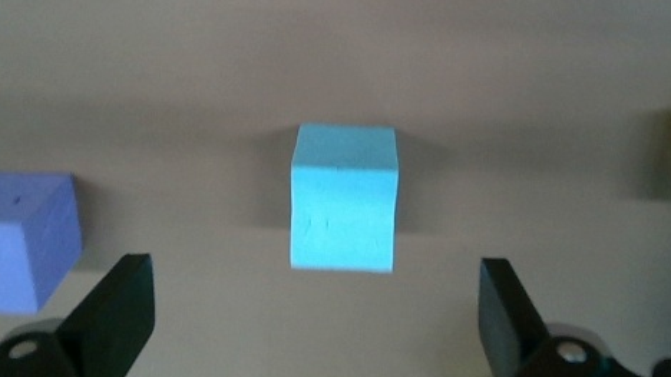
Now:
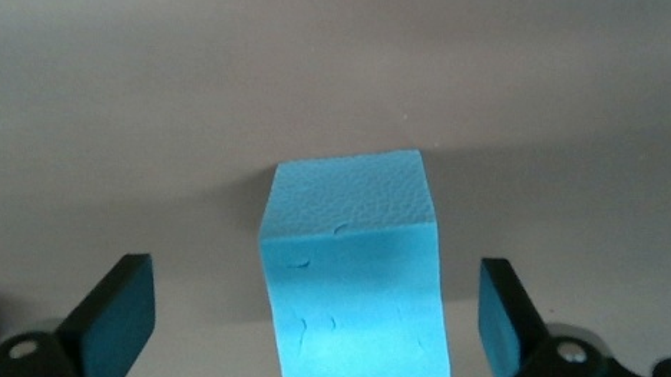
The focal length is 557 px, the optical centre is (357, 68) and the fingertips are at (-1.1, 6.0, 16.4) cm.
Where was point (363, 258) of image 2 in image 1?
[350, 187]
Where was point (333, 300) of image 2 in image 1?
[329, 210]
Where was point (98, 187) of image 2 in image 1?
[178, 122]
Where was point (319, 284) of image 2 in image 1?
[322, 199]
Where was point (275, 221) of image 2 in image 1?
[300, 159]
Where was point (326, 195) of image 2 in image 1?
[331, 147]
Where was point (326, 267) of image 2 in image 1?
[327, 190]
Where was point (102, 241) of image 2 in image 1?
[175, 160]
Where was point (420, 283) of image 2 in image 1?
[383, 207]
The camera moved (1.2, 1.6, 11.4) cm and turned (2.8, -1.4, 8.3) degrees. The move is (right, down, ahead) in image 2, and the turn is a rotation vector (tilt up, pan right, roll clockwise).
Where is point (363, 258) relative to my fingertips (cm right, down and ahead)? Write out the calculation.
In image 1: (350, 187)
Lens distortion: small
Without the rotation = (350, 187) rotated by (-2.8, 1.4, -8.3) degrees = (383, 215)
Shift in y = 215 - 258 = -43 px
Pixels from centre = 215 - 68 = 147 px
Depth = (focal length * move down - pixels from centre * move ahead) / shift = (557 * 1.6 - 147 * 11.4) / (-43) = (891.2 - 1675.8) / (-43) = -784.6 / (-43) = 18.2 cm
Right of the camera = (x - centre x) * depth / focal length = (363 - 357) * 18.2 / 557 = 0.2 cm
Down from the camera = (y - centre y) * depth / focal length = (258 - 68) * 18.2 / 557 = 6.2 cm
From the fingertips = (right, down, depth) - fingertips = (0.2, 6.2, 18.2) - (-1.1, 6.0, 16.4) = (1.3, 0.2, 1.8) cm
Would closing now pinch that exact spot? no
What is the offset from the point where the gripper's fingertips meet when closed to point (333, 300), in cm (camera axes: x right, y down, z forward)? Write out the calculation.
In image 1: (329, 210)
Lens distortion: small
Without the rotation = (329, 210) rotated by (-2.8, 1.4, -8.3) degrees = (365, 241)
Shift in y = 241 - 300 = -59 px
Pixels from centre = 241 - 68 = 173 px
Depth = (focal length * move down - pixels from centre * move ahead) / shift = (557 * 1.6 - 173 * 11.4) / (-59) = (891.2 - 1972.2) / (-59) = -1081 / (-59) = 18.3 cm
Right of the camera = (x - centre x) * depth / focal length = (333 - 357) * 18.3 / 557 = -0.8 cm
Down from the camera = (y - centre y) * depth / focal length = (300 - 68) * 18.3 / 557 = 7.6 cm
From the fingertips = (right, down, depth) - fingertips = (-0.8, 7.6, 18.3) - (-1.1, 6.0, 16.4) = (0.3, 1.6, 1.9) cm
Would closing now pinch that exact spot? no
